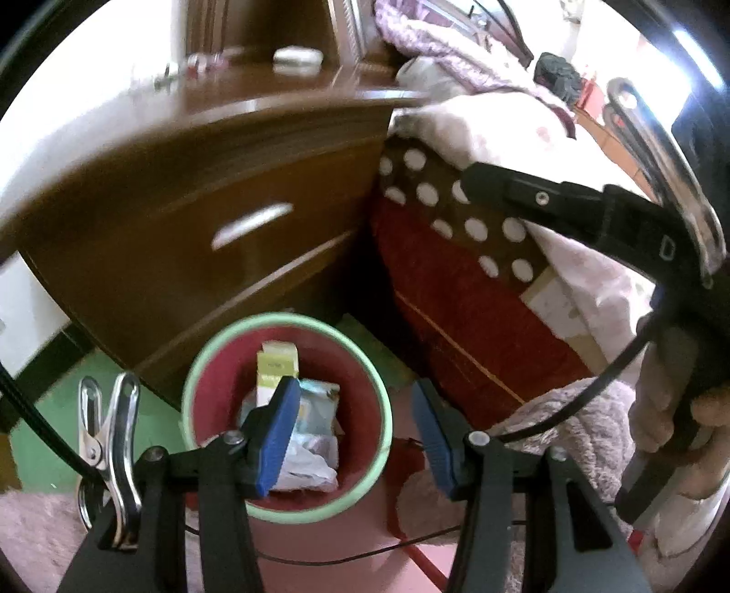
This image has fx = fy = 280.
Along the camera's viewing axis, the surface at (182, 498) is 0.06 m out.
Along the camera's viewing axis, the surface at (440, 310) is 0.42 m out.
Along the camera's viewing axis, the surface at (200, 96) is 0.14 m out.
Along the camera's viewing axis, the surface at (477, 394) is 0.47 m out.
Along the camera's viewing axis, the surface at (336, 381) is 0.41 m out.
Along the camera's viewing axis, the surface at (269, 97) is 0.13 m out.
